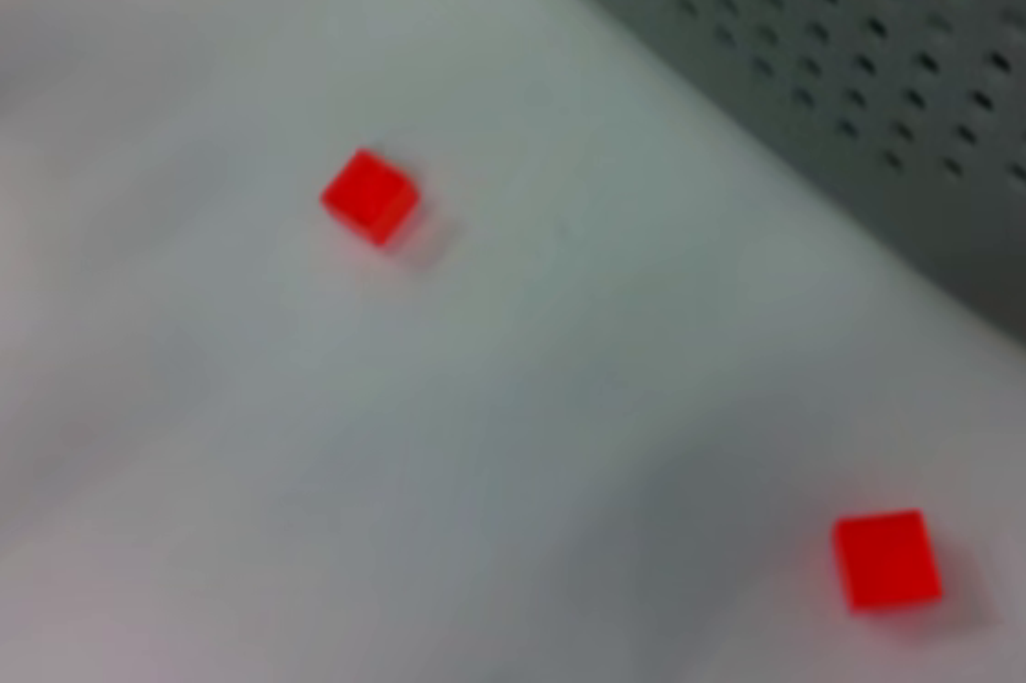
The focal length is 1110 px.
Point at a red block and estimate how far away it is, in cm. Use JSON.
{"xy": [882, 550], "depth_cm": 20.3}
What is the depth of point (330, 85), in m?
0.278
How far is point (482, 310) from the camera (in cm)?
24.7
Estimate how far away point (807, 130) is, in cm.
22.2
